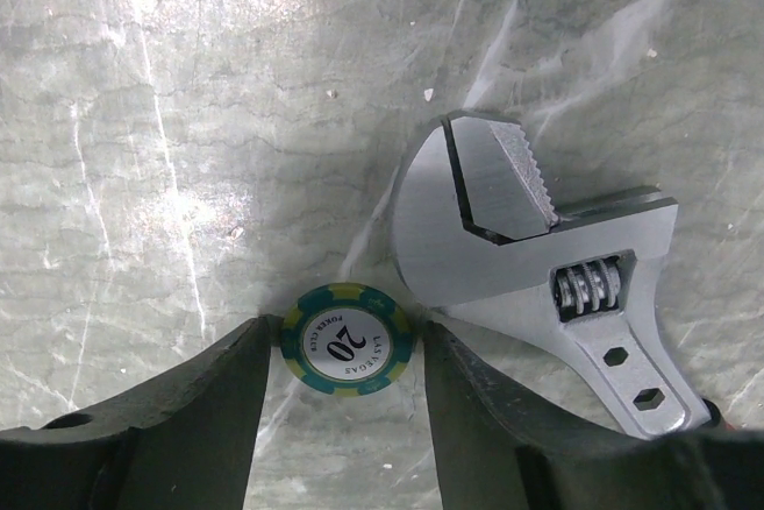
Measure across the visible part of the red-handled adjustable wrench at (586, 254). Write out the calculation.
Actual span ~ 4.7 cm
Endpoints: (531, 343), (626, 190)
Span in pixels = sqrt((626 - 531)**2 + (343 - 190)**2) = 180 px
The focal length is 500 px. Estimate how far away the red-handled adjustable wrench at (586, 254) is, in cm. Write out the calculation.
Depth = focal length * actual span / span in pixels = 500 * 4.7 / 180 = 13.1 cm
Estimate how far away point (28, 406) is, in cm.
16.9
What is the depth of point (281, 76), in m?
0.12
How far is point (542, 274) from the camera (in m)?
0.12
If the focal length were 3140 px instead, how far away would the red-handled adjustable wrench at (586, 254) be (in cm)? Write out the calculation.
Depth = focal length * actual span / span in pixels = 3140 * 4.7 / 180 = 82.0 cm
